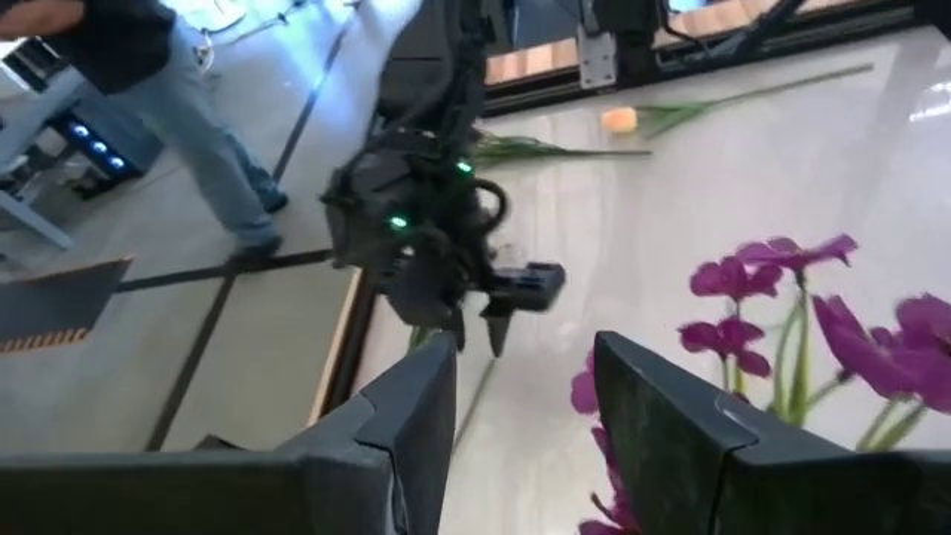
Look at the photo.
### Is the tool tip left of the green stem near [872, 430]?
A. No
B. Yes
B

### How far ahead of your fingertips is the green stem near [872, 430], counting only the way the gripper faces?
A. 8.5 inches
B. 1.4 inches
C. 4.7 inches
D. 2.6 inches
A

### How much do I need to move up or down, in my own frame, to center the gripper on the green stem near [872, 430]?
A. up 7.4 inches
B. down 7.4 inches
B

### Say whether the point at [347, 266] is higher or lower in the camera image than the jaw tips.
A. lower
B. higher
B

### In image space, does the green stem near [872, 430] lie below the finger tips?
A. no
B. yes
B

